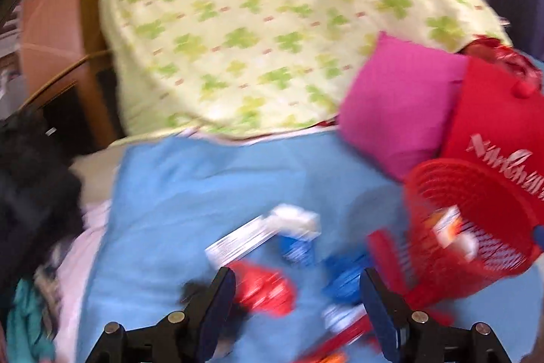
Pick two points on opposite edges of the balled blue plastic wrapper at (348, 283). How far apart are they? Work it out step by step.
Actual size ≈ 6.9 cm
Opposite edges: (348, 250), (348, 303)
Size in pixels = 303 - 250 = 53 px
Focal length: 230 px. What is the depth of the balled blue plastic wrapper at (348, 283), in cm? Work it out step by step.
Depth = focal length * actual size / size in pixels = 230 * 6.9 / 53 = 29.9 cm
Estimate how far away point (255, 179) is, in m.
0.53
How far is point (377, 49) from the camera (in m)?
0.53
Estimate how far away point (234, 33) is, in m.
0.66
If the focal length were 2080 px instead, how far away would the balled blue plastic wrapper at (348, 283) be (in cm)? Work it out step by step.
Depth = focal length * actual size / size in pixels = 2080 * 6.9 / 53 = 270.8 cm
